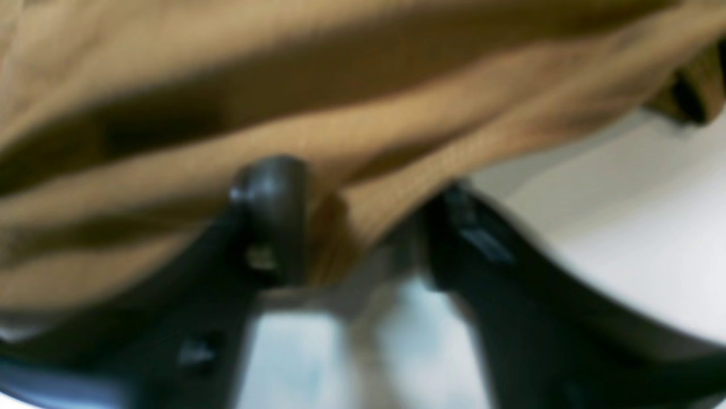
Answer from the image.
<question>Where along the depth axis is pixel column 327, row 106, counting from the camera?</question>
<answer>Roughly 110 millimeters.</answer>
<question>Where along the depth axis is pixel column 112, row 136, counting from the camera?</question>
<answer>Roughly 123 millimeters.</answer>
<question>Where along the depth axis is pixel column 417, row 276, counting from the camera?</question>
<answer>Roughly 113 millimeters.</answer>
